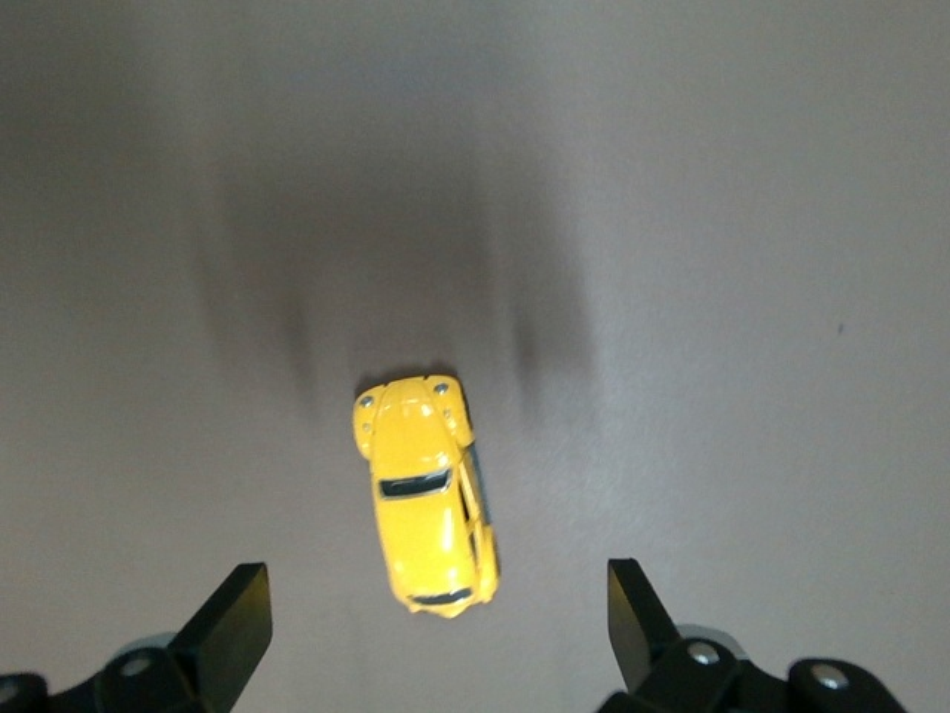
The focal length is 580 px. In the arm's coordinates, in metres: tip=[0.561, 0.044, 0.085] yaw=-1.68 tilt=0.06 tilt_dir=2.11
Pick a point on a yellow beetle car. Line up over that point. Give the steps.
Yellow beetle car: pixel (423, 496)
Where the gripper would land: (454, 499)
Error right in the picture ~ -0.011 m
Error up in the picture ~ 0.002 m
Picture right, in the arm's axes = (cos(yaw), sin(yaw)) = (cos(-1.68), sin(-1.68)) = (-0.109, -0.994)
Picture up, in the arm's axes = (-sin(yaw), cos(yaw)) = (0.994, -0.109)
Move = error right * picture right + error up * picture up = -0.011 * (-0.109, -0.994) + 0.002 * (0.994, -0.109) = (0.003, 0.011) m
New position = tip + move = (0.561, 0.044) + (0.003, 0.011) = (0.564, 0.055) m
Distance to move = sqrt(0.003**2 + 0.011**2) = 0.011 m
Lined up already (within 0.02 m)? 0.011 < 0.02, so yes
